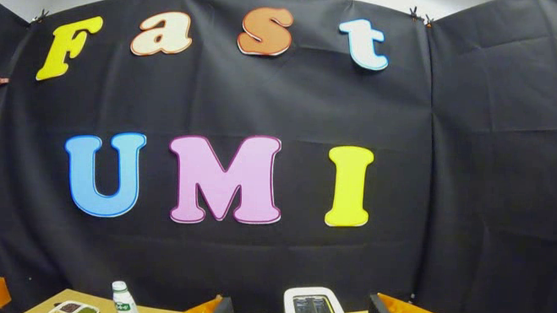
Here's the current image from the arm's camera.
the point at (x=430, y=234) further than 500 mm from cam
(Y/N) Y
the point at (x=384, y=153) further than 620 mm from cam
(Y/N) Y
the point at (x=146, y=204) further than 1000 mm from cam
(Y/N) N
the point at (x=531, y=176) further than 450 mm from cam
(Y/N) Y
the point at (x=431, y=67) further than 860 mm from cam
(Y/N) Y
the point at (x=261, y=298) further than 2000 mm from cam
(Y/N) N
